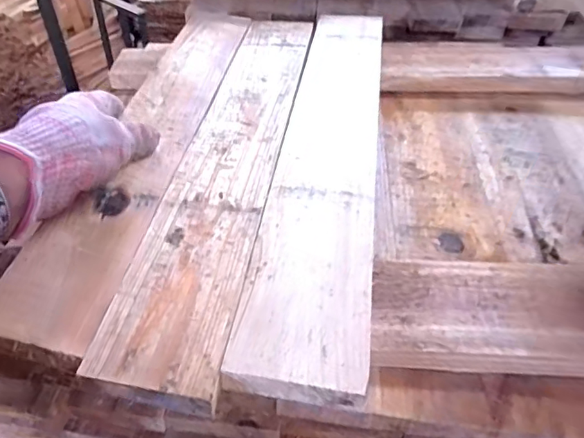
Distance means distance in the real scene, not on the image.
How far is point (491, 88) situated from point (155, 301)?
0.43 meters

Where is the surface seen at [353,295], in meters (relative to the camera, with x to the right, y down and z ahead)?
(0.032, 0.043, 0.285)

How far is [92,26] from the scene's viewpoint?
2.54 metres

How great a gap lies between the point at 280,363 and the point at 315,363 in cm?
1.8

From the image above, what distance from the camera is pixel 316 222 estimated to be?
13.16 inches

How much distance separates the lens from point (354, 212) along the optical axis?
0.34 meters

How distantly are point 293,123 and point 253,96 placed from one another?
60mm

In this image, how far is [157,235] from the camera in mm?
316

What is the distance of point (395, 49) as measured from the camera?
60.2 cm

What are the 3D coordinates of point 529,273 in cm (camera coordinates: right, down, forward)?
(14.2, 3.5, 33.2)

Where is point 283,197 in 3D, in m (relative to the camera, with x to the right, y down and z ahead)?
(-0.009, -0.014, 0.352)

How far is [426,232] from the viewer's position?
38.5cm

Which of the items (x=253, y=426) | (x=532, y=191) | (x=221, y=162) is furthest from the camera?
(x=532, y=191)

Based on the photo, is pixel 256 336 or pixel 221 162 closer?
pixel 256 336

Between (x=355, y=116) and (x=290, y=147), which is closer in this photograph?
(x=290, y=147)

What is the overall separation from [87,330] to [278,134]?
228 mm

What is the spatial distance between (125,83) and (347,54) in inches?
9.49

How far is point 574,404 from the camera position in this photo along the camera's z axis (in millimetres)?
279

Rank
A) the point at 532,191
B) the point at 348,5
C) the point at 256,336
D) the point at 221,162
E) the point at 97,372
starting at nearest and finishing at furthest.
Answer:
the point at 97,372, the point at 256,336, the point at 221,162, the point at 532,191, the point at 348,5

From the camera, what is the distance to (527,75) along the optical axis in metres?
0.55

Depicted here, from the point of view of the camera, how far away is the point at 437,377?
28.8 centimetres

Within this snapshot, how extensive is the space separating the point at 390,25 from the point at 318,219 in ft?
1.64

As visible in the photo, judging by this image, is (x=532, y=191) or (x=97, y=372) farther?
(x=532, y=191)
